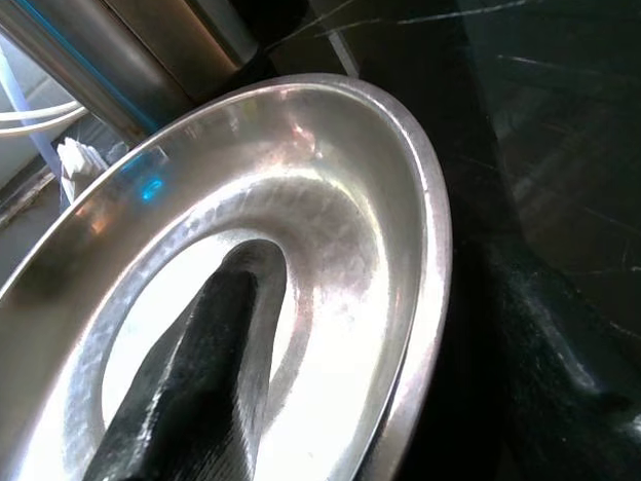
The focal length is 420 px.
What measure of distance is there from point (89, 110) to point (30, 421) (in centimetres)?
15.9

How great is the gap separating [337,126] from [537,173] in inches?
2.57

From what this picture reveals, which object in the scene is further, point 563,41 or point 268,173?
point 268,173

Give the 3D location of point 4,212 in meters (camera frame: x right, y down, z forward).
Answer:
(-0.306, -0.027, 0.397)

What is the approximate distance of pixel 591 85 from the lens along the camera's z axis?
121mm

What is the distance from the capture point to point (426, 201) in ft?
0.293

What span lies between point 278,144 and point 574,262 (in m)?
0.118

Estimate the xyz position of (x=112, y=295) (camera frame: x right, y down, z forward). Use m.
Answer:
(-0.102, 0.027, 0.202)

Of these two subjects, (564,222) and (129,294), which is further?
(129,294)

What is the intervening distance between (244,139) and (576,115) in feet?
0.411

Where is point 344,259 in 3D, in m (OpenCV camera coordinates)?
(0.008, 0.006, 0.137)

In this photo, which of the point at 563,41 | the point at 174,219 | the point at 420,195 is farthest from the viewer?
the point at 174,219

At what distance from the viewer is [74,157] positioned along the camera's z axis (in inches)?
10.70

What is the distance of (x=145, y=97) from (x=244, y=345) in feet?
0.667

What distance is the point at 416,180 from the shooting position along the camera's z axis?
97 mm

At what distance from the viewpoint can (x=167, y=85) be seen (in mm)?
226

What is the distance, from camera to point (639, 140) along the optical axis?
0.104m

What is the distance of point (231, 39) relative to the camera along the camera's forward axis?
0.765 ft

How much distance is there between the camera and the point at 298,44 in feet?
0.775

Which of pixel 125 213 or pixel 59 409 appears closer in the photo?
pixel 59 409

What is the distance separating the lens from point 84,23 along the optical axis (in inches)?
7.87

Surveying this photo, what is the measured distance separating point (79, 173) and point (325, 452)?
0.243 metres

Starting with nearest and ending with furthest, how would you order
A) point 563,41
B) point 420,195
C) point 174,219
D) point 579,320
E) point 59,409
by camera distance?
point 579,320 → point 420,195 → point 563,41 → point 59,409 → point 174,219
